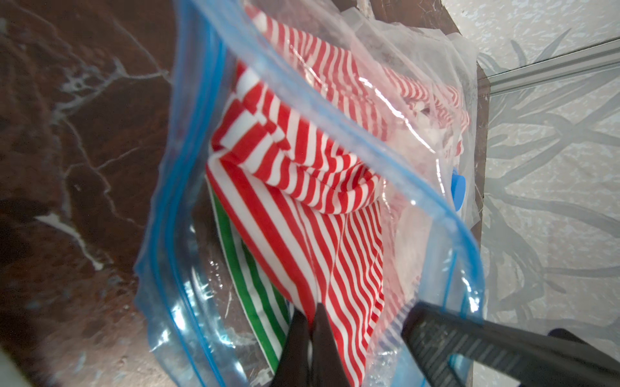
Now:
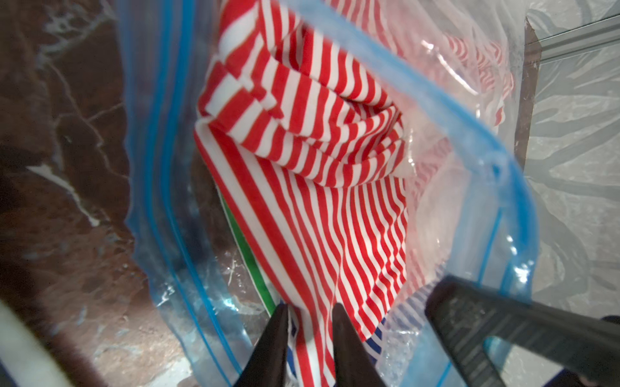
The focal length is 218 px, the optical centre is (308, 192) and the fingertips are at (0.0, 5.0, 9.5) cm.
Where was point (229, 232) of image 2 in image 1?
[225, 268]
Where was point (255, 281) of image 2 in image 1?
[247, 311]
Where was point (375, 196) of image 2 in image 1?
[368, 221]
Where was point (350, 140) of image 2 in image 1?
[343, 169]
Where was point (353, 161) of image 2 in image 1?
[345, 189]
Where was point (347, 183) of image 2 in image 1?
[344, 210]
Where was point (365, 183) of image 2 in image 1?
[357, 209]
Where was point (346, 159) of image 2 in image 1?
[339, 187]
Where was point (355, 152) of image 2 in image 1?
[346, 181]
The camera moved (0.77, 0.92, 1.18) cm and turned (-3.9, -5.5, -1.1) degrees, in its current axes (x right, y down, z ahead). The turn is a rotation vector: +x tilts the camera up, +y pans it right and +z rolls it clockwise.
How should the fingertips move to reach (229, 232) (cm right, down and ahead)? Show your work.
In image 1: (225, 268)
Lens distortion: small
With the camera's turn undone = (225, 268) rotated by (3.9, 5.5, 1.1) degrees = (248, 248)
Disparity in x = 248 - 229 = 19 px
Pixels from centre = 248 - 308 = -60 px
Depth = (focal length * move right - pixels from centre * move ahead) / disparity = (218 * 0.77 - (-60) * 1.18) / 19 = (167.86 - (-70.8)) / 19 = 238.66 / 19 = 12.6 cm
Right of the camera = (x - centre x) * depth / focal length = (229 - 308) * 12.6 / 218 = -4.6 cm
Down from the camera = (y - centre y) * depth / focal length = (232 - 192) * 12.6 / 218 = 2.3 cm
From the fingertips = (right, down, depth) - fingertips = (-4.6, 2.3, 12.6) - (0.0, 5.0, 9.5) = (-4.6, -2.7, 3.1) cm
Would closing now pinch that exact spot? no
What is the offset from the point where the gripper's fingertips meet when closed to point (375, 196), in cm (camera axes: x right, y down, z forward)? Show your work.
In image 1: (368, 221)
Lens distortion: small, but non-square pixels can throw off triangulation
Depth by eye: about 17.1 cm
Right of the camera = (x - centre x) * depth / focal length = (375 - 308) * 17.1 / 218 = 5.3 cm
Down from the camera = (y - centre y) * depth / focal length = (196 - 192) * 17.1 / 218 = 0.3 cm
From the fingertips = (right, down, depth) - fingertips = (5.3, 0.3, 17.1) - (0.0, 5.0, 9.5) = (5.3, -4.7, 7.6) cm
Would closing now pinch that exact spot? no
